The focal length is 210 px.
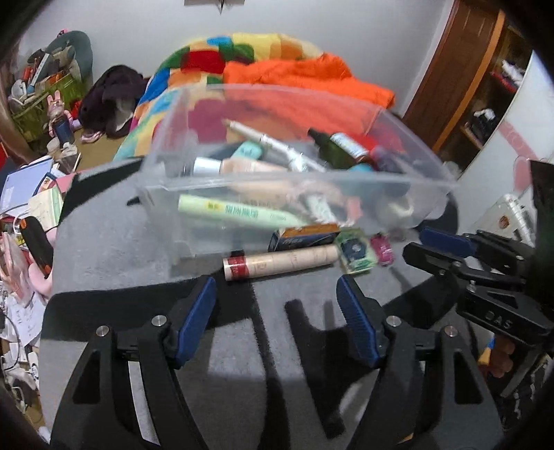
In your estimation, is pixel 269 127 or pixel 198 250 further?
pixel 269 127

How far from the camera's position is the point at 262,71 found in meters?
0.47

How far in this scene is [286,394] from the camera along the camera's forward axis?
0.319 feet

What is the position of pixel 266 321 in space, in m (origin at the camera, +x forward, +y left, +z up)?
(0.127, 0.007, -0.063)

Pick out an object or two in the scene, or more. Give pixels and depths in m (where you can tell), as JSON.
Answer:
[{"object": "blue-orange box", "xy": [305, 235], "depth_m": 0.143}, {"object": "light green tube", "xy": [235, 211], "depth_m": 0.117}, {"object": "clear plastic bin", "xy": [162, 183]}, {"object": "red cap", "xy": [236, 268], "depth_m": 0.133}, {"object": "green packet", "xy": [356, 250], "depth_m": 0.160}]

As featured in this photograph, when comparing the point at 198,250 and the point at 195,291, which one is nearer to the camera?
the point at 195,291

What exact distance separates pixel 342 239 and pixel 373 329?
0.337 feet

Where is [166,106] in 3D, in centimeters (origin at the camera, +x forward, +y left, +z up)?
(44.8, 29.5, 31.1)

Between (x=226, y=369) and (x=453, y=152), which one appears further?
(x=453, y=152)

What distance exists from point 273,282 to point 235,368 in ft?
0.21

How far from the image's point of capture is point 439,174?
0.17 m

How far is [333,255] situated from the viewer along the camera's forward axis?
0.503 ft

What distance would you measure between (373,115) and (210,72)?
587 millimetres

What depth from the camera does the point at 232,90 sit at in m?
0.19

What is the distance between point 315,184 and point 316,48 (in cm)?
97.9

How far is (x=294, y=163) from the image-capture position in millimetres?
188

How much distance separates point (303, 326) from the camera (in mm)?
128

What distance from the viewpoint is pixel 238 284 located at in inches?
5.50
